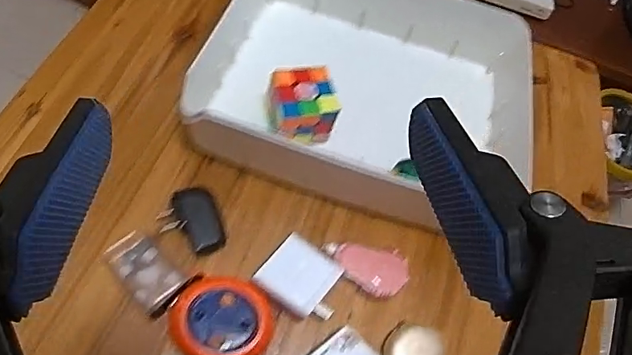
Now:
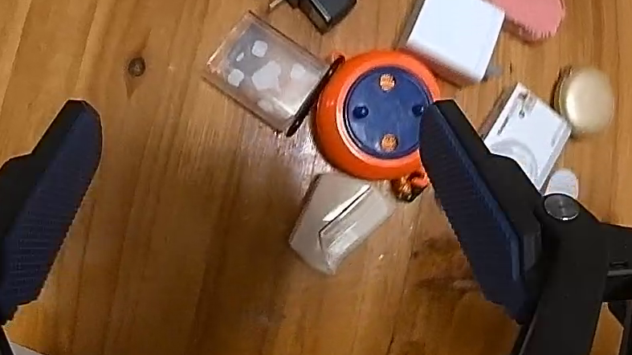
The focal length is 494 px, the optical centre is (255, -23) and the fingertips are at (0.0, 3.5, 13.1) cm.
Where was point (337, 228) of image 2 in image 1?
out of view
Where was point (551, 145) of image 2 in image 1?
out of view
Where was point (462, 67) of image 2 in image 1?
[295, 304]
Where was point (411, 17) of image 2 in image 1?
[268, 261]
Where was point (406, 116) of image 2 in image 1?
[235, 327]
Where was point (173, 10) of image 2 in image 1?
[97, 211]
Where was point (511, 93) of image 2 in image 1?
[337, 332]
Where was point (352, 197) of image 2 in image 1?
out of view
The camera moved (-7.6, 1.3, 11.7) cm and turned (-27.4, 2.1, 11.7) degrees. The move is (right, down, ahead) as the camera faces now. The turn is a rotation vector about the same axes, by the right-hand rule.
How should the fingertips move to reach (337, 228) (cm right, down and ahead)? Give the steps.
In image 1: out of view, so can't triangulate
Estimated depth: about 24.5 cm
Right of the camera: about 4.5 cm
Down from the camera: about 13.9 cm
From the fingertips = (right, down, depth) - fingertips = (4.5, 13.9, 24.5) - (0.0, 3.5, 13.1) = (4.5, 10.4, 11.4) cm
If I closed now, would that point be between the fingertips? no
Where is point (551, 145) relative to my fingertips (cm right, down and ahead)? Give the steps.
In image 1: out of view, so can't triangulate
Estimated depth: about 26.4 cm
Right of the camera: about 19.1 cm
Down from the camera: about 10.9 cm
From the fingertips = (right, down, depth) - fingertips = (19.1, 10.9, 26.4) - (0.0, 3.5, 13.1) = (19.1, 7.4, 13.3) cm
If I closed now, would that point be between the fingertips? no
